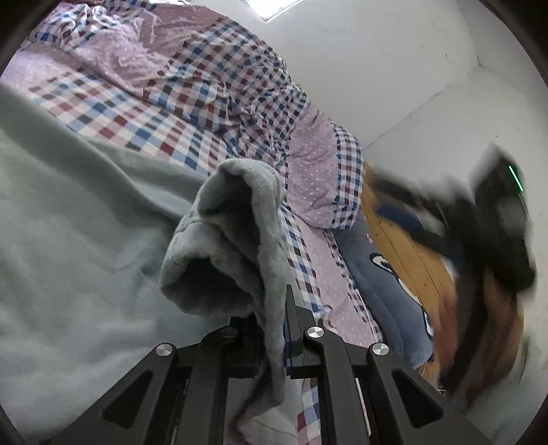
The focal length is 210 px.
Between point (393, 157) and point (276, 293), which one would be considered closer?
point (276, 293)

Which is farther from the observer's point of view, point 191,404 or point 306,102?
point 306,102

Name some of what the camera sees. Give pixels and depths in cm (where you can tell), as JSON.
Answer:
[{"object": "blue pillow", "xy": [387, 284], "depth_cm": 70.7}, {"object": "pale grey-green fleece garment", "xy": [69, 223]}]

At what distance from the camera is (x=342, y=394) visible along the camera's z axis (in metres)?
0.04

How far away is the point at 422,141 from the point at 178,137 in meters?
1.54

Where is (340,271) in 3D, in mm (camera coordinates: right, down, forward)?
(249, 120, 716)

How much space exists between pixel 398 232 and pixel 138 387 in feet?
4.04

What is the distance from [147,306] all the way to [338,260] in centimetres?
74.0

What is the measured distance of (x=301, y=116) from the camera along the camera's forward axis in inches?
31.79

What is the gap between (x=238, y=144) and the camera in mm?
554

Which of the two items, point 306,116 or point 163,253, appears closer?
point 163,253

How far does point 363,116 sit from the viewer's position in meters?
1.22

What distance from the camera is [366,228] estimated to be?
1.01 m

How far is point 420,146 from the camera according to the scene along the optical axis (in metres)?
1.10

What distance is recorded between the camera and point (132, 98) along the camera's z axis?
0.30m

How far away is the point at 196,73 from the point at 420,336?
3.426 ft

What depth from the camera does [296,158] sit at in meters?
0.78

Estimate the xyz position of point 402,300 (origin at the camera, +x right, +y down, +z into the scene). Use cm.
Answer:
(48.2, 22.6, 63.3)
